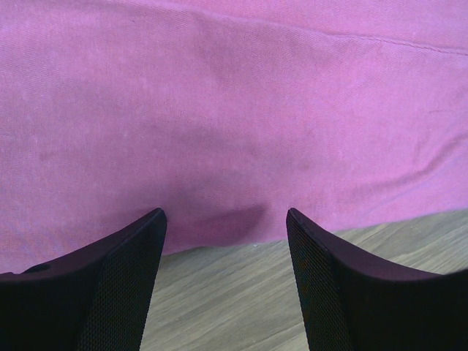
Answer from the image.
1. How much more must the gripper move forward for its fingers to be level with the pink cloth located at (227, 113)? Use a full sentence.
Along where the gripper points, the separation between its tips and the pink cloth located at (227, 113) is 4.1 centimeters.
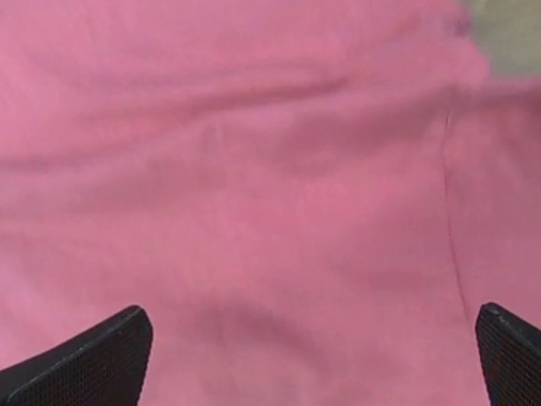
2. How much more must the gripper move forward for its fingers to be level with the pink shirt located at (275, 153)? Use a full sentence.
Along where the gripper points, the separation between its tips and the pink shirt located at (275, 153) is 14.2 centimeters.
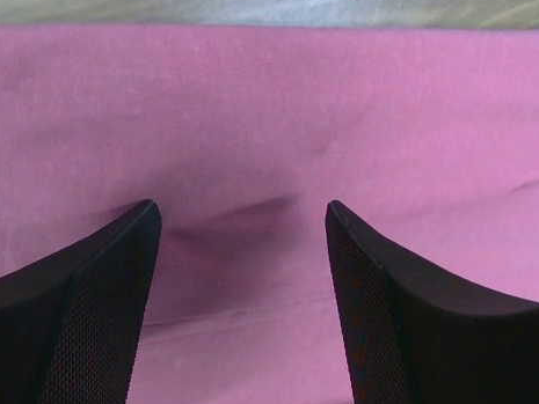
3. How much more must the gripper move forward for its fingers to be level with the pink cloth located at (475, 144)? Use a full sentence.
Along where the gripper points, the separation between its tips and the pink cloth located at (475, 144) is 4.2 centimeters.
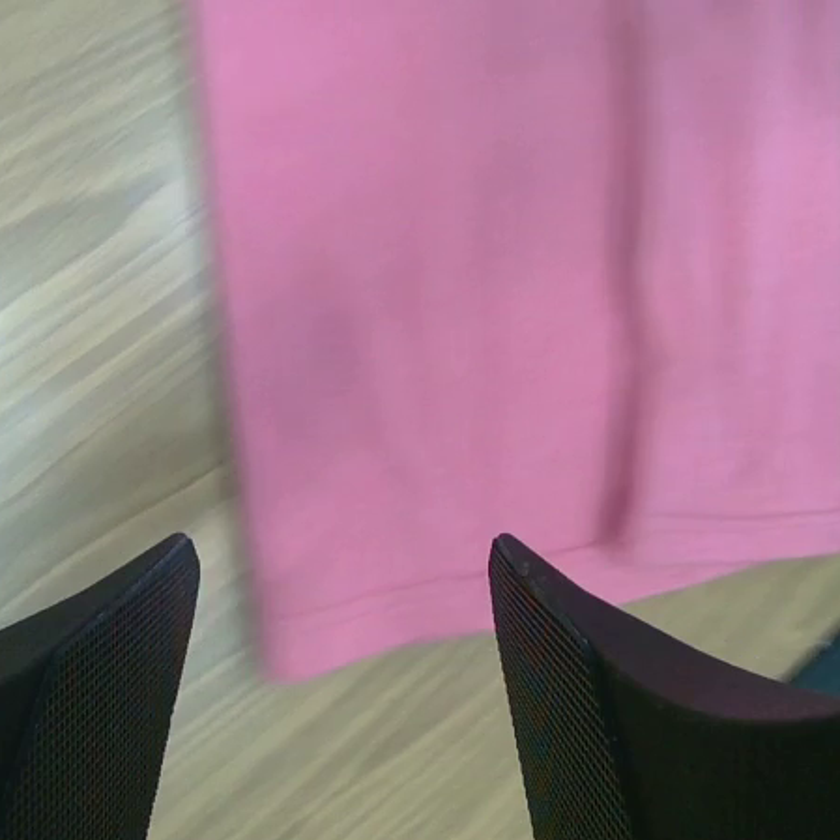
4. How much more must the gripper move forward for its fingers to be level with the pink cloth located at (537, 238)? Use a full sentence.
Along where the gripper points, the separation between its tips and the pink cloth located at (537, 238) is 15.1 centimeters.
